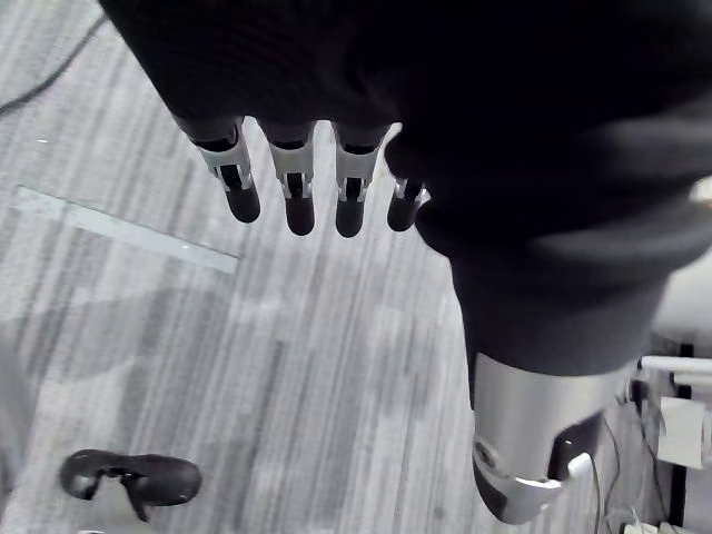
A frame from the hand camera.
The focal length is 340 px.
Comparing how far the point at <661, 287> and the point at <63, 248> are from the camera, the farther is the point at <63, 248>.
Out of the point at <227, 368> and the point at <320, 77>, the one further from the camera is the point at <227, 368>.
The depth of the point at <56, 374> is 47 cm.
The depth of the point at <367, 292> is 73 cm.
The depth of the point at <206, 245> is 57 cm.
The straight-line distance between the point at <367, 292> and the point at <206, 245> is 33 cm.
